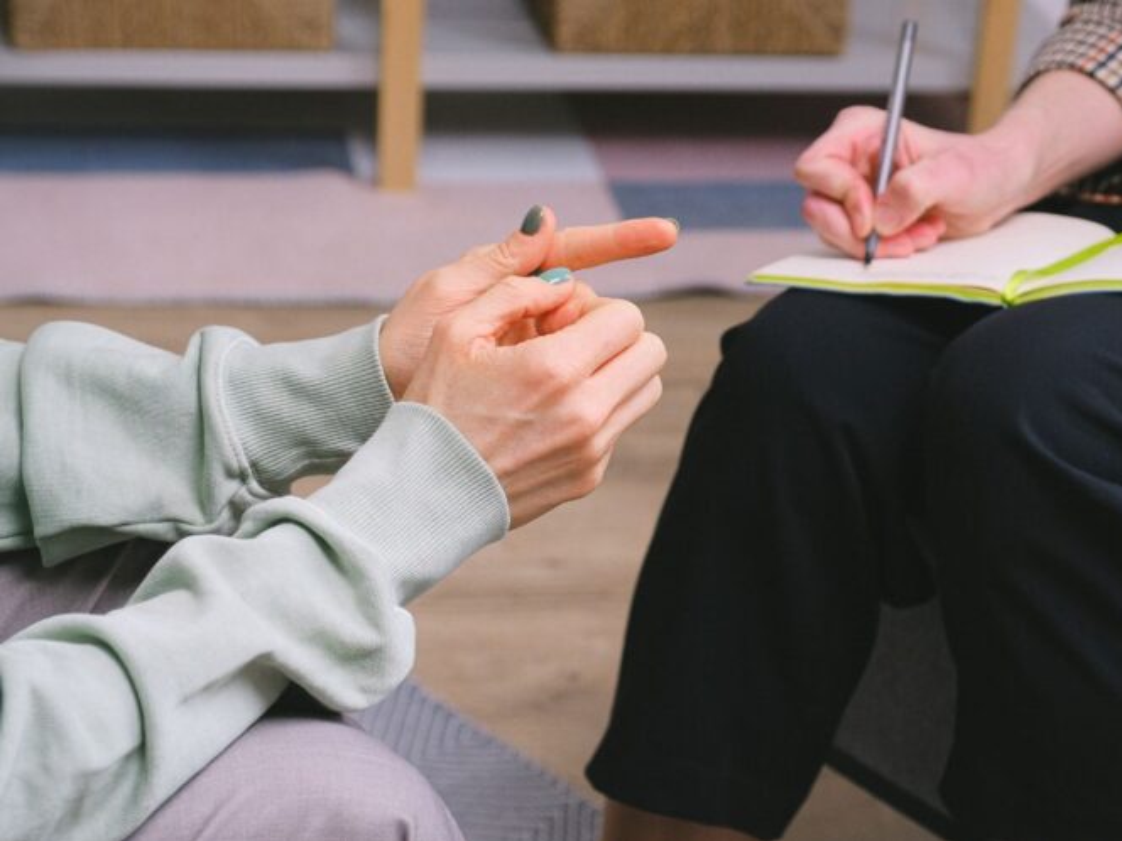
In camera coordinates, the ribbed cuff @ (418, 497) has a depth of 4 feet.
